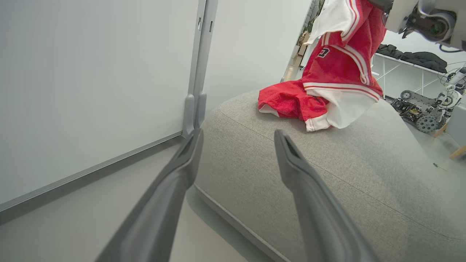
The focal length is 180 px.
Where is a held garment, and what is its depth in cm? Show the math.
Position in the image: (346, 54)
Opposite edges: (311, 53), (376, 102)
Size in pixels = sqrt((376 - 311)**2 + (102 - 53)**2) = 81 px
Physical size ~ 16.5 cm
Distance from the camera = focal length * physical size / size in pixels = 180 * 16.5 / 81 = 36.7 cm
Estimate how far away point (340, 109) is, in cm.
35.6
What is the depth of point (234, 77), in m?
0.86
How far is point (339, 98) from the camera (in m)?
0.36
